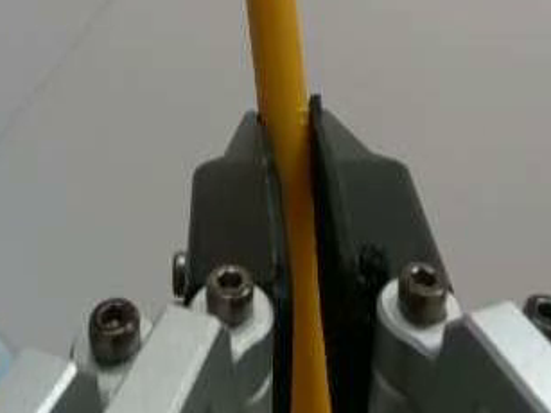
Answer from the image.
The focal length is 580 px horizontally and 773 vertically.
What depth would a depth sensor at the camera report for the spot at pixel (406, 38)?
Answer: About 28.4 inches.
Which one is more in the foreground, the spot at pixel (490, 158) or the spot at pixel (72, 94)?
Answer: The spot at pixel (72, 94).
i need the depth for the spot at pixel (185, 47)
Answer: About 25.9 inches.
